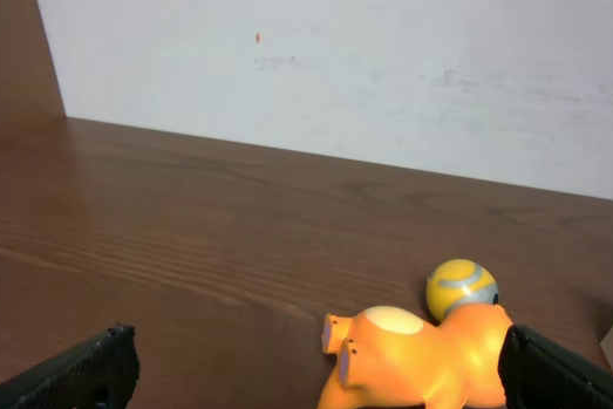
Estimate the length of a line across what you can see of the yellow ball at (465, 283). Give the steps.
Actual size ≈ 5.3 cm
Edges: (427, 296), (491, 275)
Apparent size = sqrt((491 - 427)^2 + (296 - 275)^2) = 67 px
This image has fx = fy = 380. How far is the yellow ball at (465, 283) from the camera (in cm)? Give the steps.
Depth = focal length * actual size / apparent size = 380 * 5.3 / 67 = 30.1 cm
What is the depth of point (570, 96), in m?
0.512
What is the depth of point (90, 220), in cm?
41.4
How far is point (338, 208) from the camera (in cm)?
48.4
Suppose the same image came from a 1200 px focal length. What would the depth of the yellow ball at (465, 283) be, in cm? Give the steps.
Depth = focal length * actual size / apparent size = 1200 * 5.3 / 67 = 94.9 cm
